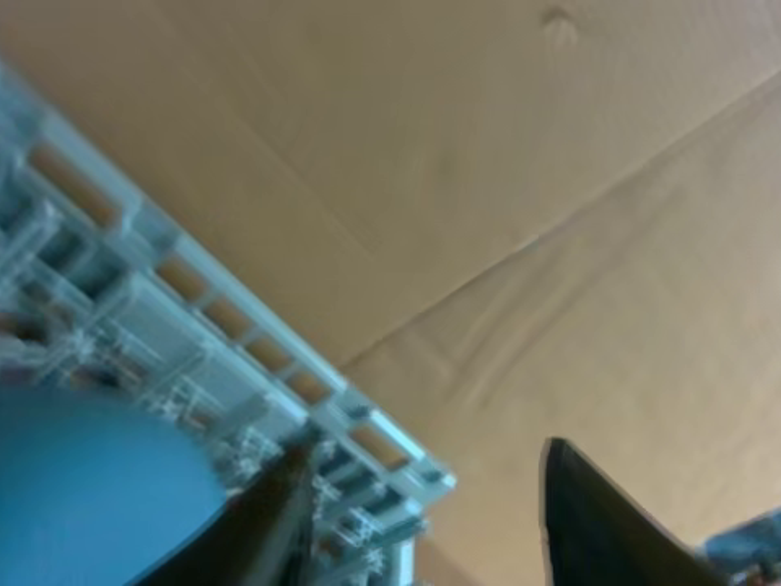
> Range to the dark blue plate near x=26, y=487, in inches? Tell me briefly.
Roughly 5.9 in.
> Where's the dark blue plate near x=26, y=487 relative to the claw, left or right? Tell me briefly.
That's left.
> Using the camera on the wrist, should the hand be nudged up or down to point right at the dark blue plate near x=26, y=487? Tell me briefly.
Direction: down.
